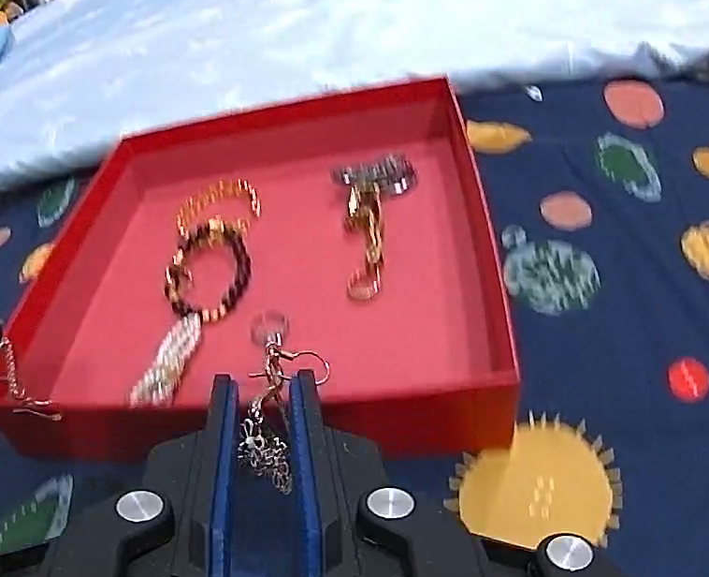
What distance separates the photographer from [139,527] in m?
0.071

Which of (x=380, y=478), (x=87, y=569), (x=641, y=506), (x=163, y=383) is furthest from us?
(x=163, y=383)

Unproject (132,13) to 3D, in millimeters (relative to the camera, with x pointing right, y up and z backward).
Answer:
(-296, 377, -688)

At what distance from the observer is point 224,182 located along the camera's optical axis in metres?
0.394

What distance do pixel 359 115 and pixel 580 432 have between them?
9.89 inches

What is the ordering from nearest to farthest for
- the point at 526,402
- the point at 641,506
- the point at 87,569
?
the point at 87,569 → the point at 641,506 → the point at 526,402

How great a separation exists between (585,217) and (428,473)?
0.571 feet

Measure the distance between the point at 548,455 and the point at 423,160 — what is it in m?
0.221

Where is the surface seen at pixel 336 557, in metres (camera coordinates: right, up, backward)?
(-0.002, -0.038, -0.076)

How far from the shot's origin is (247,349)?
0.293m

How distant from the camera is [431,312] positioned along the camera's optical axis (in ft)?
0.943

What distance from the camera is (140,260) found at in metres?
0.362

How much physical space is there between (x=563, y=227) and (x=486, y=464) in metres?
0.149

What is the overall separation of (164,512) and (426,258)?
9.98 inches

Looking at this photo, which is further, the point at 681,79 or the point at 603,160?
the point at 681,79

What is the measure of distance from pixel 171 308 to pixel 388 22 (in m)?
0.331

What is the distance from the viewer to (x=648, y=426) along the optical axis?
8.62 inches

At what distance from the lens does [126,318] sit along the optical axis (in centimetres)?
32.4

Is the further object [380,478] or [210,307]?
[210,307]

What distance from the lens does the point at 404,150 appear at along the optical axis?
38.9 cm

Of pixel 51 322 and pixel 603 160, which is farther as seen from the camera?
pixel 603 160

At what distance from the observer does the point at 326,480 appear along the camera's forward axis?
90 millimetres

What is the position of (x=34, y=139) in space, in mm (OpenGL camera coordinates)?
(-292, 136, -461)
